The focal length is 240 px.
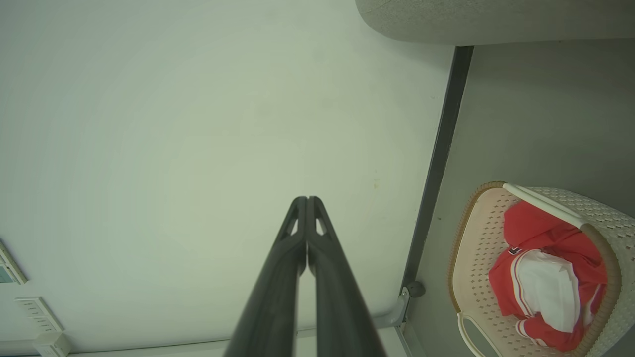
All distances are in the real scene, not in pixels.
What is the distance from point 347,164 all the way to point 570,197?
446 millimetres

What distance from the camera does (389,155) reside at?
2.196 feet

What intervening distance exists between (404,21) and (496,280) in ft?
1.606

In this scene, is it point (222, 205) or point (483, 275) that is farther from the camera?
point (222, 205)

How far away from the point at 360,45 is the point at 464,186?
0.436 meters

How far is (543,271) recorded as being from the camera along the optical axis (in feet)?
1.225

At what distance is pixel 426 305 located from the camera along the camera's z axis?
87.1cm

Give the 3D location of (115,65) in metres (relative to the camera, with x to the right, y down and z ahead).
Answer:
(-0.414, -0.272, 0.472)

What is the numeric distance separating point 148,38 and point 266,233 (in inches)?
21.10

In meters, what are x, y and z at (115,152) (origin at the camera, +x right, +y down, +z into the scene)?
(-0.479, -0.109, 0.556)

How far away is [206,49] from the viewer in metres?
0.485

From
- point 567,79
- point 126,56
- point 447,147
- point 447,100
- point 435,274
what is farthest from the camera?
point 435,274

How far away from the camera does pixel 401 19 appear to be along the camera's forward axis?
0.333 m

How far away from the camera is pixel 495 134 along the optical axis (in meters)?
0.527

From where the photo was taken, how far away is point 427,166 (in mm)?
705

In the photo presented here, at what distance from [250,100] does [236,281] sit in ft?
1.928

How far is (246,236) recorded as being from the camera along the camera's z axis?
732mm

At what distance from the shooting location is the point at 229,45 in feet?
1.601

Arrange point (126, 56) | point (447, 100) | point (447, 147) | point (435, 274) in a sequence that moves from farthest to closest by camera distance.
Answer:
point (435, 274) → point (447, 147) → point (447, 100) → point (126, 56)

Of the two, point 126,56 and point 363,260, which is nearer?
point 126,56

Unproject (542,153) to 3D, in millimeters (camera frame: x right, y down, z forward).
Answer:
(413, -83, 432)

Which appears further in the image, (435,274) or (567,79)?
(435,274)

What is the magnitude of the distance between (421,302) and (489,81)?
754 millimetres
